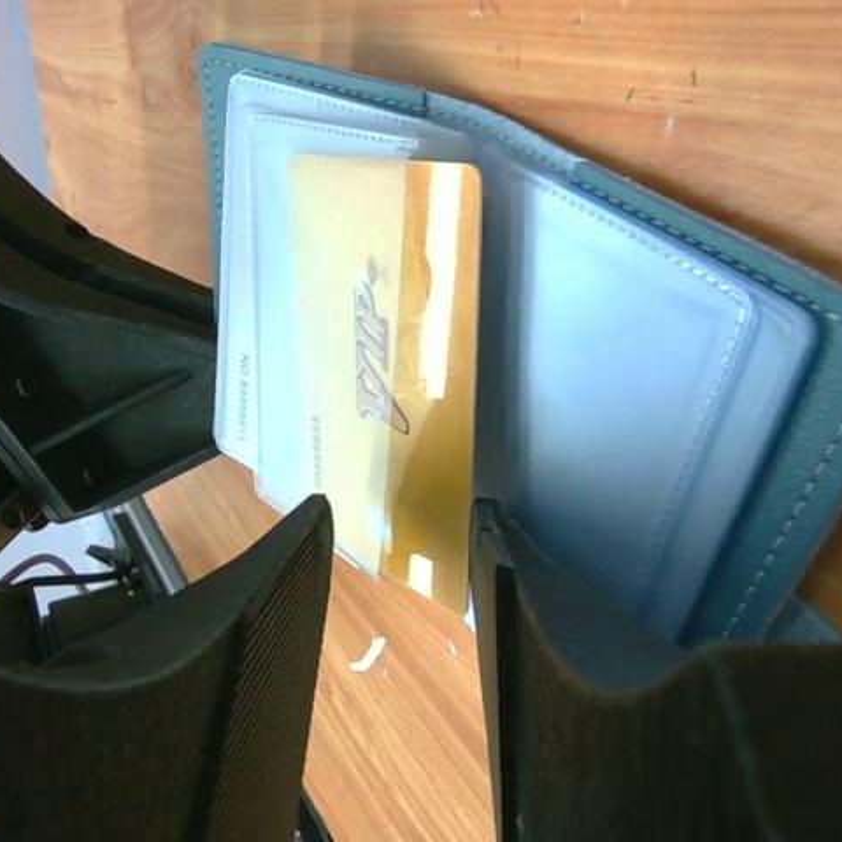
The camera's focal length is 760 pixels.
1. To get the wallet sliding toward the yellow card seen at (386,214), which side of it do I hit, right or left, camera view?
right
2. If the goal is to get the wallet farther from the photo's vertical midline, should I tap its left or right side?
left
